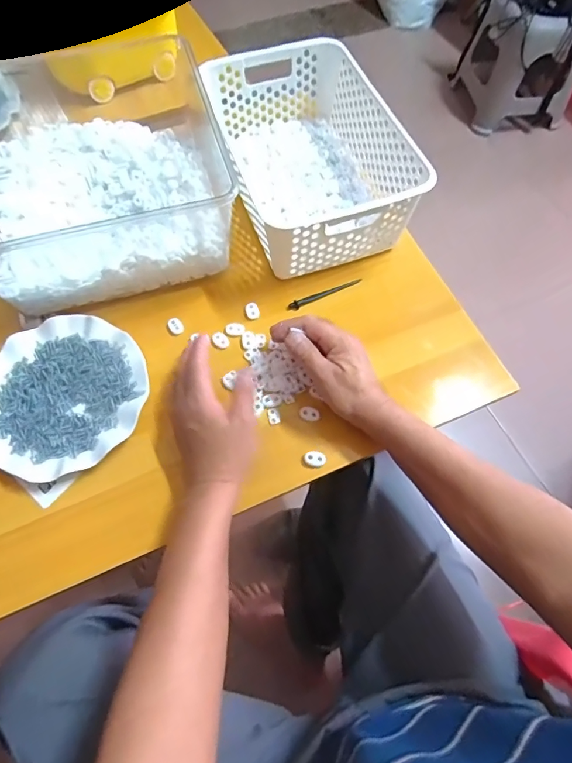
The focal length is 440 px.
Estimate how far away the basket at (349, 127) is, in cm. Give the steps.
Edge pixels: (291, 42), (363, 258)
Real size ≈ 30.4 cm
Size in pixels = √((363 − 291)² + (258 − 42)²) = 228 px
Depth = focal length × real size ÷ size in pixels = 440 × 30.4 ÷ 228 = 58.7 cm
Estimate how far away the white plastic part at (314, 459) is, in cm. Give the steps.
Edge pixels: (303, 459), (326, 459)
Real size ≈ 2.5 cm
Size in pixels = 326 − 303 = 23 px
Depth = focal length × real size ÷ size in pixels = 440 × 2.5 ÷ 23 = 47.8 cm
